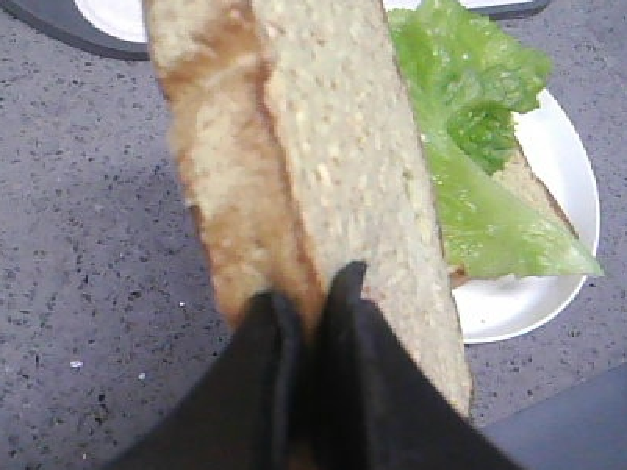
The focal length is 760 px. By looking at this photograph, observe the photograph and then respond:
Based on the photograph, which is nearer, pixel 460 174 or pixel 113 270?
pixel 113 270

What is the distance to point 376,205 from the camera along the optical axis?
151 millimetres

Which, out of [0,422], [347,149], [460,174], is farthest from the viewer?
[460,174]

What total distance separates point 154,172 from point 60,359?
8.8cm

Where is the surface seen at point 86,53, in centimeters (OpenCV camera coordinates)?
(-10.3, -8.3, 34.6)

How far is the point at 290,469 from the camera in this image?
12.0 centimetres

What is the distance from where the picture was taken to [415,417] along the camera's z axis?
0.086m

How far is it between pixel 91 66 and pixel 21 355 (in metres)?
0.134

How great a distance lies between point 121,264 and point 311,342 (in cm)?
20.2

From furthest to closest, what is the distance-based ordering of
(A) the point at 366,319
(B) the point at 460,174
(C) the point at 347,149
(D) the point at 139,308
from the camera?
1. (B) the point at 460,174
2. (D) the point at 139,308
3. (C) the point at 347,149
4. (A) the point at 366,319

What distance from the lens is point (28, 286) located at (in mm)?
293

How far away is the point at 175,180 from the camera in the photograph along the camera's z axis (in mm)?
343

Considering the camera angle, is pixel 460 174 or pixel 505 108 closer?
pixel 460 174

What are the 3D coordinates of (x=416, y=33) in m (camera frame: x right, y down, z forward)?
(0.050, -0.097, 0.362)

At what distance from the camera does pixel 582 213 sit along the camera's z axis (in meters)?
0.380

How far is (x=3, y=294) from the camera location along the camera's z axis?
28.9 cm

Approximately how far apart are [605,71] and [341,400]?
0.416 metres

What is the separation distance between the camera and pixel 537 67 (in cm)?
36.8

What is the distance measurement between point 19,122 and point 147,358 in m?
0.114

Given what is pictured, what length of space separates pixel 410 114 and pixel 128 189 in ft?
0.569

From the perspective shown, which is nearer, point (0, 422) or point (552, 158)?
point (0, 422)

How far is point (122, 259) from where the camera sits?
0.310 metres

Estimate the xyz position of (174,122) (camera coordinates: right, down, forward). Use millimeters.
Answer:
(-22, -18, 121)
